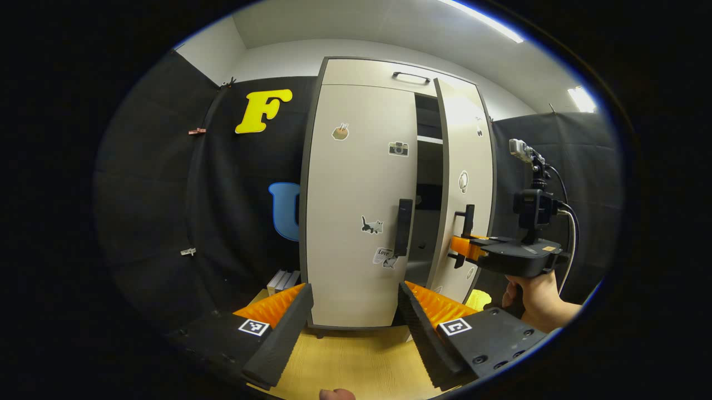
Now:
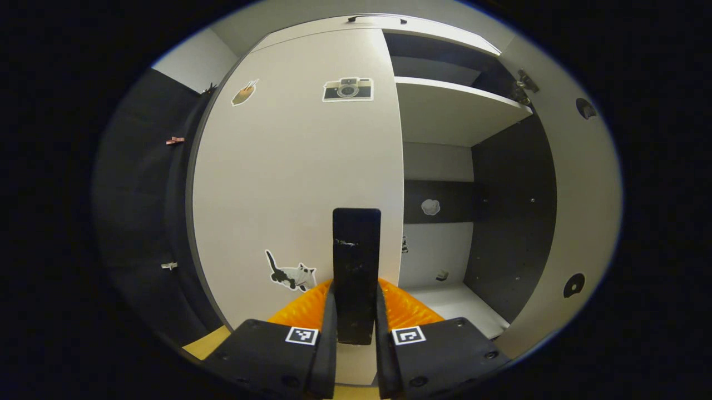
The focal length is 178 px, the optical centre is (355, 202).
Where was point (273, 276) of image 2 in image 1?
[363, 228]
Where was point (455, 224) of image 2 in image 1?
[431, 211]
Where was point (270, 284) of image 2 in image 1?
[359, 233]
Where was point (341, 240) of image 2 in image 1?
[402, 208]
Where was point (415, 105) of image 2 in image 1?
[419, 146]
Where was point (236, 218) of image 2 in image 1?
[346, 202]
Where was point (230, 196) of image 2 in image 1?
[342, 191]
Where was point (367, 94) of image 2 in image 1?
[406, 153]
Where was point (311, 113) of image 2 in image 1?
[384, 159]
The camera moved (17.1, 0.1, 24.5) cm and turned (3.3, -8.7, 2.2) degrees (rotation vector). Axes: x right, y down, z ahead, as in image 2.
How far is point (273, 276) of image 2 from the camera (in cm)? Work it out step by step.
In image 1: (363, 228)
Lens distortion: too large to triangulate
Estimated depth ~ 15.9 cm
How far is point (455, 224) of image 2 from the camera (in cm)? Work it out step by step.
In image 1: (431, 211)
Lens distortion: too large to triangulate
Estimated depth ~ 43.4 cm
